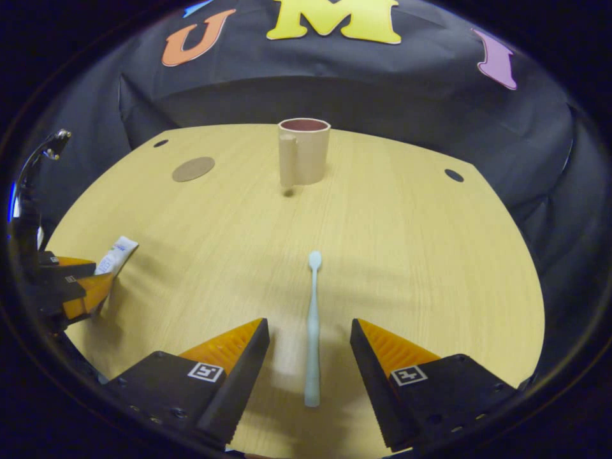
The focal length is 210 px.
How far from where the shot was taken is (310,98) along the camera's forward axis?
0.470 metres

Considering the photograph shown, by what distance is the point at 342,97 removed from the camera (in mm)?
450

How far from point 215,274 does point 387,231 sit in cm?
23.9

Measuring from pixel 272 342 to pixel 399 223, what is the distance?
0.254 meters

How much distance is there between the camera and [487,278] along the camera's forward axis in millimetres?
228

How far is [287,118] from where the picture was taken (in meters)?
0.534

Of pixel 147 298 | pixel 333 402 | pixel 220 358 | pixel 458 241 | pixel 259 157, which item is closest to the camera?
pixel 220 358

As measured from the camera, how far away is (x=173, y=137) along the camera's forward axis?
1.855 feet

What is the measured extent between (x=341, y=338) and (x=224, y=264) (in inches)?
6.52

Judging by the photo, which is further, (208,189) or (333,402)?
(208,189)

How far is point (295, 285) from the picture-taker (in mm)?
223

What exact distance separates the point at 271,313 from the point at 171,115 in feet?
2.755

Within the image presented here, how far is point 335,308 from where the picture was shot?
20.5 cm

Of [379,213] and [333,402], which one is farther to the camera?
[379,213]

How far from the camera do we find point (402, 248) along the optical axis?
0.265m

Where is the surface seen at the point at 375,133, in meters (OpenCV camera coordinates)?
(0.192, -0.313, 0.516)

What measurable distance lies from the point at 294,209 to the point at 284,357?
0.224 metres

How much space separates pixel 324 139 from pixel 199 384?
34.2cm

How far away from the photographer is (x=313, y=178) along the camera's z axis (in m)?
0.344

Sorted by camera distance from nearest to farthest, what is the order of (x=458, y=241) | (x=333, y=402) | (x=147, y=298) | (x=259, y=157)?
(x=333, y=402) < (x=147, y=298) < (x=458, y=241) < (x=259, y=157)

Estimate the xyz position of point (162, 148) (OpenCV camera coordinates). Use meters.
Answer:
(-0.446, -0.302, 0.500)

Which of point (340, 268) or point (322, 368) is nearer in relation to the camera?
point (322, 368)

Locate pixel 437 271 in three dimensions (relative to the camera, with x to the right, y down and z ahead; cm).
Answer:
(17.8, 6.1, 24.0)
